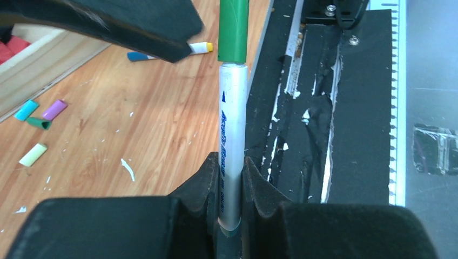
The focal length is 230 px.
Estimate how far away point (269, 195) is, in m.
0.084
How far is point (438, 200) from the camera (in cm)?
19.3
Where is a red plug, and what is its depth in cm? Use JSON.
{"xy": [16, 44], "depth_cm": 35.8}
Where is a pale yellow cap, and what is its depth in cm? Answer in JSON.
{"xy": [209, 43], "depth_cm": 30.0}
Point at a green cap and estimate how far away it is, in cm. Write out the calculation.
Pixel: (233, 40)
Edge pixels: (219, 30), (247, 31)
Apparent span = √((247 − 219)² + (31 − 30)²) = 28 px
Real span ≈ 1.1 cm
Distance = focal length × real span ÷ apparent span = 230 × 1.1 ÷ 28 = 9.0 cm
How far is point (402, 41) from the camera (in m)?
0.257
